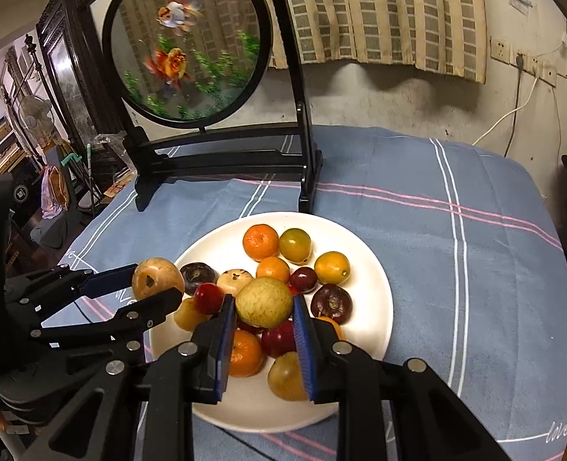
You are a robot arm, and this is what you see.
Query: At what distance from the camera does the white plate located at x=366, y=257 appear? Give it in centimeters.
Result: Around 26 cm.
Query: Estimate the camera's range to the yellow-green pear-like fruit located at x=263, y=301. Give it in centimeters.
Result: Around 11 cm.
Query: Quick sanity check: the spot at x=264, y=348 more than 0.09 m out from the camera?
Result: Yes.
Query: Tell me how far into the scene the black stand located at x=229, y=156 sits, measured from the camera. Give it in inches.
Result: Around 16 in.
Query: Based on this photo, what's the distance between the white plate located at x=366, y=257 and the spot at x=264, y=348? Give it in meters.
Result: Around 0.14 m.
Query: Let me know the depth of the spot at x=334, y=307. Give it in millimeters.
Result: Around 229 mm.
